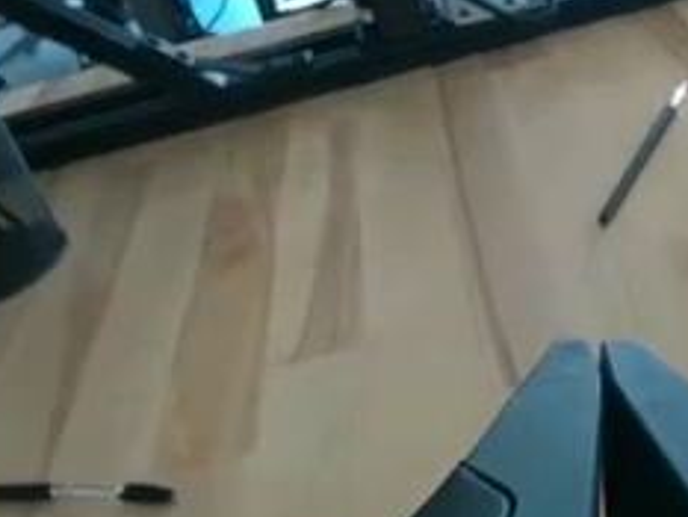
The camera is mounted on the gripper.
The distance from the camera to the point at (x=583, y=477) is 7.2 cm.
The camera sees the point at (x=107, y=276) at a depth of 54.0 cm.
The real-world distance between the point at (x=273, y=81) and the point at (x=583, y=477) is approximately 60.8 cm.
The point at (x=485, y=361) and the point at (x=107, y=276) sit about 24.0 cm from each other.
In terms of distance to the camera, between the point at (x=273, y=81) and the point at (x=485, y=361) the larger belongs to the point at (x=273, y=81).
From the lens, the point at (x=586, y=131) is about 51.0 cm away.
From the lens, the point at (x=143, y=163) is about 65.4 cm away.
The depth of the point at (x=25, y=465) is 42.5 cm.
